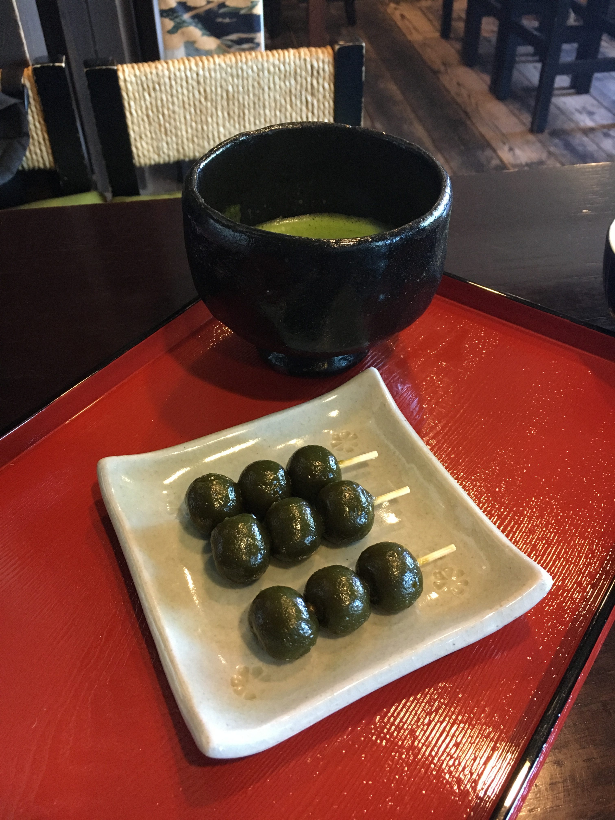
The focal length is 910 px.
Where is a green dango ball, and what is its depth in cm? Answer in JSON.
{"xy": [283, 623], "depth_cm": 32.4}
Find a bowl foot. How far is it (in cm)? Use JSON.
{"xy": [311, 363], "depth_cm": 43.5}
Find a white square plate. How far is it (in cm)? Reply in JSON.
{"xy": [216, 608], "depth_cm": 34.5}
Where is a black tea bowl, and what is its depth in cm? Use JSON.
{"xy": [305, 272], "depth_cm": 36.9}
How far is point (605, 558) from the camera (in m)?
0.37
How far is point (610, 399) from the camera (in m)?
0.43
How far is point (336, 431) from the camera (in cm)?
41.2
